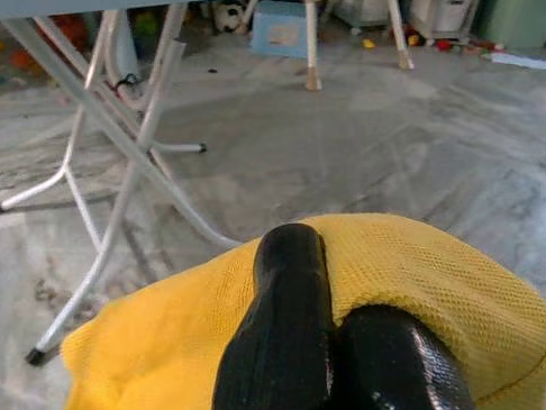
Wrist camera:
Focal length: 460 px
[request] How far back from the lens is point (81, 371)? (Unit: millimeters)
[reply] 153 mm
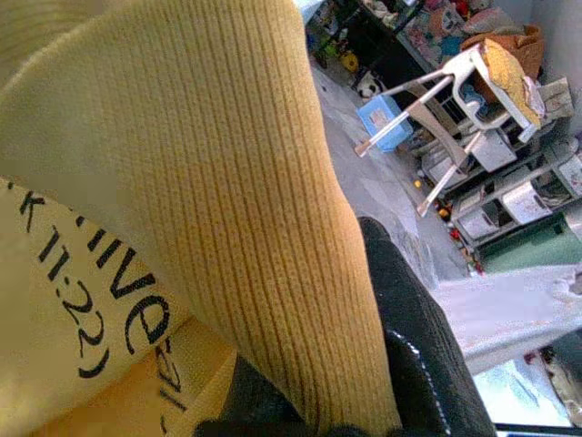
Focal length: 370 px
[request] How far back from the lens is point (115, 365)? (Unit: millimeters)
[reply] 108 mm
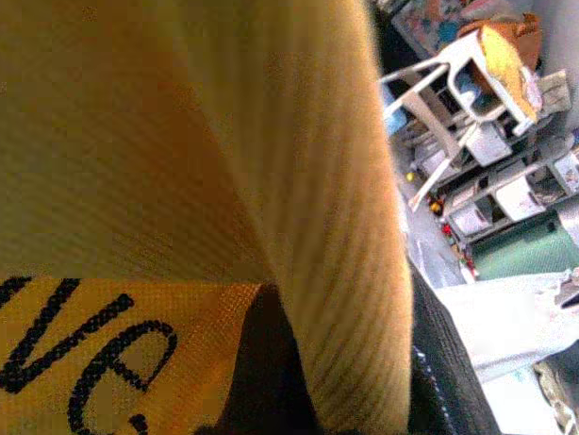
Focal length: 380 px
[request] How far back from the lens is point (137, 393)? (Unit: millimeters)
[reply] 97 mm
